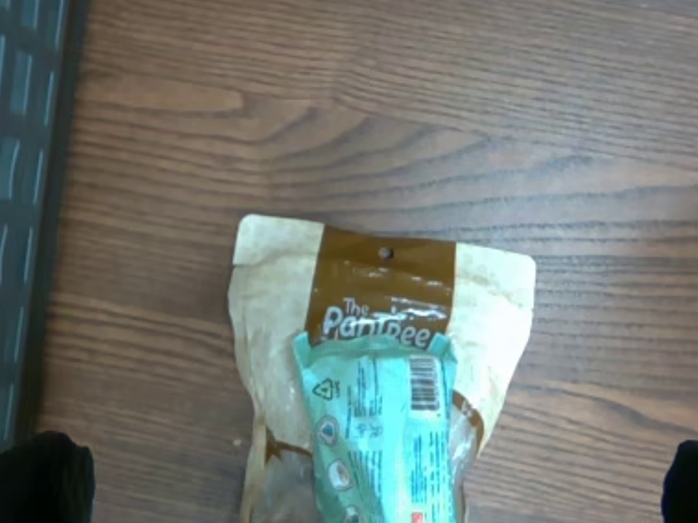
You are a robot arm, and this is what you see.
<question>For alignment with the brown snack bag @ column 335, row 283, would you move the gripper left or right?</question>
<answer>Left</answer>
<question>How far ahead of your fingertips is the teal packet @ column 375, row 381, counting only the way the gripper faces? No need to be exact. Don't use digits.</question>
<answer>Six inches</answer>
